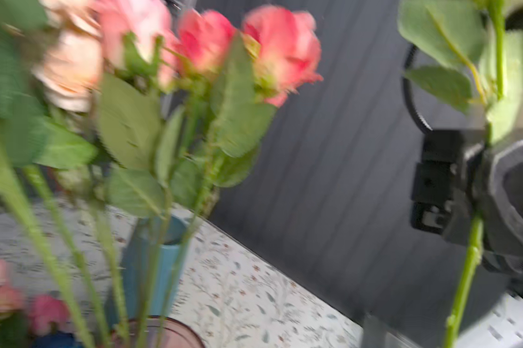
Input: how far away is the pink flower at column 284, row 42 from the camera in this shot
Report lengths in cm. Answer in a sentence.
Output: The depth of the pink flower at column 284, row 42 is 24.5 cm.
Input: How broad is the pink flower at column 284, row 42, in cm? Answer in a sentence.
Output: Edge to edge, the pink flower at column 284, row 42 spans 5.5 cm.
